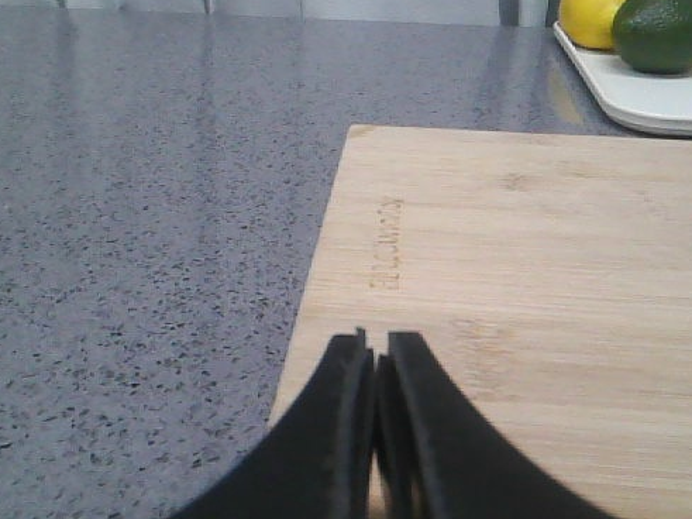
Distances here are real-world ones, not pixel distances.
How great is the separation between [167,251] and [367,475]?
201 millimetres

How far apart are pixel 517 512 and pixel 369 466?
0.037m

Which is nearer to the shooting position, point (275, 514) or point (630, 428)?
point (275, 514)

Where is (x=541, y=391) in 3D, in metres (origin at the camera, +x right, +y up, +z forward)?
(0.054, -0.036, 0.190)

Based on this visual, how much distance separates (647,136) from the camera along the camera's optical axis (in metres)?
0.401

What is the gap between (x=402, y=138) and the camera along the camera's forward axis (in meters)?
0.345

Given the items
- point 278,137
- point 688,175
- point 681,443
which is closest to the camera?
point 681,443

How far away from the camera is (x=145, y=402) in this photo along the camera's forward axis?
20.8 centimetres

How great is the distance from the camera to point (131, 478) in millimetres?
184

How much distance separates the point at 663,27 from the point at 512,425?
1.270 ft

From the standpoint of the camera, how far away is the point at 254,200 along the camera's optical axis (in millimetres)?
320

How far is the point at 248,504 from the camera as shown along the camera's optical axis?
0.070m

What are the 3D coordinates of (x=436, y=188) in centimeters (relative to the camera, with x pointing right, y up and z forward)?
(3.9, 3.1, 29.7)

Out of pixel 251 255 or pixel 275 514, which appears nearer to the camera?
pixel 275 514

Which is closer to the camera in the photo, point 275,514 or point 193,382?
point 275,514

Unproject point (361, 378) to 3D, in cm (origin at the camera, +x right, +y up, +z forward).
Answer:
(0.2, -1.8, 10.6)

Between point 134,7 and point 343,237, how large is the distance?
500 millimetres

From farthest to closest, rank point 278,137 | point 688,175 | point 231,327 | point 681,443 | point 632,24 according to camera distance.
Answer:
point 632,24 → point 278,137 → point 688,175 → point 231,327 → point 681,443

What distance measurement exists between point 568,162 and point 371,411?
24.3cm

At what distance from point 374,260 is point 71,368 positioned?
0.103 m

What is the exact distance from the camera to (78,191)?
0.328m

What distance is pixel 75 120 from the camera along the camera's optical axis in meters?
0.407

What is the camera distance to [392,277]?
23.8 cm
